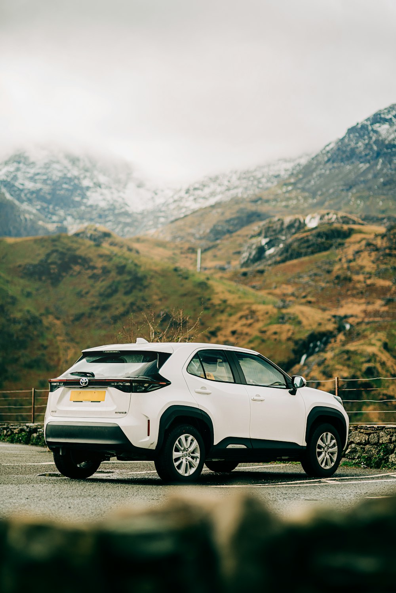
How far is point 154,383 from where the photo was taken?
812cm

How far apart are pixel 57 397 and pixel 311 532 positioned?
265 inches

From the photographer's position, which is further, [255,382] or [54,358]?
[54,358]

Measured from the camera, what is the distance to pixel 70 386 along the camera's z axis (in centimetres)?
852

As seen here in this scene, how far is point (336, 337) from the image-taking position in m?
60.2

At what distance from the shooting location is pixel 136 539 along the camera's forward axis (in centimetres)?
221

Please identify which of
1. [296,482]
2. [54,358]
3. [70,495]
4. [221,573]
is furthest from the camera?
[54,358]

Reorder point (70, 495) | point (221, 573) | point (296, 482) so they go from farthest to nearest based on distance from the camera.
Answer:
1. point (296, 482)
2. point (70, 495)
3. point (221, 573)

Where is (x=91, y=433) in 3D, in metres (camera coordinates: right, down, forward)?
(-1.25, 1.61, 8.11)

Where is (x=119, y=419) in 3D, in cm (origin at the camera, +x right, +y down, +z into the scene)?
(-90, 142, 799)

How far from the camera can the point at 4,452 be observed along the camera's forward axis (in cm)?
1515

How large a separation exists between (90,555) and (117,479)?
761cm

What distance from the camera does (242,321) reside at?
61.7 metres

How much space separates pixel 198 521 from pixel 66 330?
2432 inches

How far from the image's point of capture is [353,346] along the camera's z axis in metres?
54.0

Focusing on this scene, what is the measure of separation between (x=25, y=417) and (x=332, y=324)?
96.4 feet

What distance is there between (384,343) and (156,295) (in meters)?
23.5

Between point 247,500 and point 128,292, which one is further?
point 128,292

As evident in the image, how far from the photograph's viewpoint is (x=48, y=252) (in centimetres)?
7725

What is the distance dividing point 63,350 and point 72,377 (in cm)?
5101

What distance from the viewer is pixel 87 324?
64.9 m

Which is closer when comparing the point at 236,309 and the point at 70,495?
the point at 70,495

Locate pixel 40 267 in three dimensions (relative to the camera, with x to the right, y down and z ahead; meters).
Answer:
(-16.93, -3.17, 74.12)
